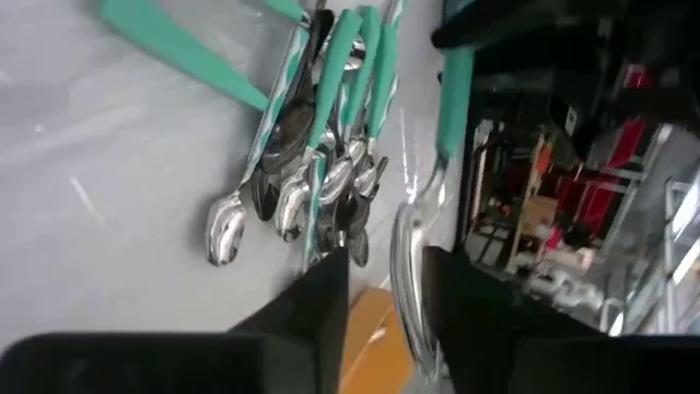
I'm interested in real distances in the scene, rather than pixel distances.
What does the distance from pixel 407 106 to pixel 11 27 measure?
0.380 m

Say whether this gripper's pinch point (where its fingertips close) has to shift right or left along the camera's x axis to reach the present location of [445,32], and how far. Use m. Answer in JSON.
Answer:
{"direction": "right", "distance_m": 0.034}

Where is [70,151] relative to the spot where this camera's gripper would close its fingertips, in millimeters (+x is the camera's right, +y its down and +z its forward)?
(-147, -41, 59)

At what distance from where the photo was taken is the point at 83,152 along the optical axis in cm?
17.3

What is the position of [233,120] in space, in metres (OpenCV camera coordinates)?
(-0.082, -0.053, 0.242)

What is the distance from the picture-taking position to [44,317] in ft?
0.589

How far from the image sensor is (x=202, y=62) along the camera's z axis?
201mm

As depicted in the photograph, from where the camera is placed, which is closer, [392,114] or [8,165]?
[8,165]

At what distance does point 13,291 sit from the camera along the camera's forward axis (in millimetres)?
165

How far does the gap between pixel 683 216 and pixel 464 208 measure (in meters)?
4.722

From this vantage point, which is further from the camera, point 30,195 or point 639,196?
point 639,196

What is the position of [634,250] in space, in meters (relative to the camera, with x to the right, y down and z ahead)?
(3.424, 0.626, 4.232)

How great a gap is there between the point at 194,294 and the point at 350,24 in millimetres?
236

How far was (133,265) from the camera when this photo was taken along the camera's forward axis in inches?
8.30

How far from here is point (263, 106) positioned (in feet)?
0.800

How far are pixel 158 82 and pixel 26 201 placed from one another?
85 mm

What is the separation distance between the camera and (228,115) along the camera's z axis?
236mm

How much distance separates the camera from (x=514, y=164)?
11.487 ft

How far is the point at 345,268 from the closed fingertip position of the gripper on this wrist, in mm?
22

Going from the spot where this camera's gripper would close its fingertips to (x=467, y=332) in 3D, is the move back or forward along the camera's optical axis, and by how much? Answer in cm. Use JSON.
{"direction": "back", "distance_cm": 3.4}

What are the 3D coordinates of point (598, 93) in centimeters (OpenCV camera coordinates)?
(12.8, -5.4, 18.1)

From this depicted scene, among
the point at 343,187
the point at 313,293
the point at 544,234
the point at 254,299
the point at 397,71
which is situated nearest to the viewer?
the point at 313,293

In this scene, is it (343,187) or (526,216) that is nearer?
(343,187)

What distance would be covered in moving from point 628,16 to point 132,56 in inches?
9.51

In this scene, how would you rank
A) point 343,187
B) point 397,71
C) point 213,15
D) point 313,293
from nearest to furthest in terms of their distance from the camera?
point 313,293 < point 213,15 < point 343,187 < point 397,71

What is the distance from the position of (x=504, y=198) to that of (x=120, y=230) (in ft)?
12.048

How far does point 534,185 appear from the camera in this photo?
10.585ft
